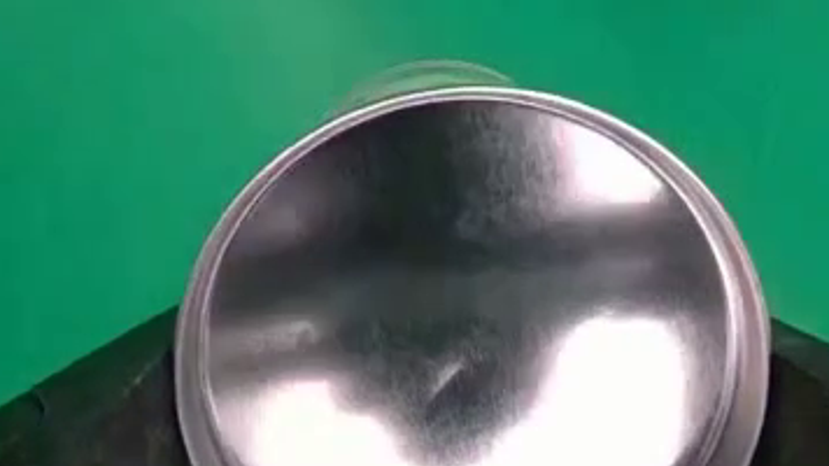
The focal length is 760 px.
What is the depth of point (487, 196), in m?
0.091
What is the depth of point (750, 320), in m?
0.088
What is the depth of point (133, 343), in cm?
8.8
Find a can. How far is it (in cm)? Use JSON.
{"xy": [473, 352], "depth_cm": 9.2}
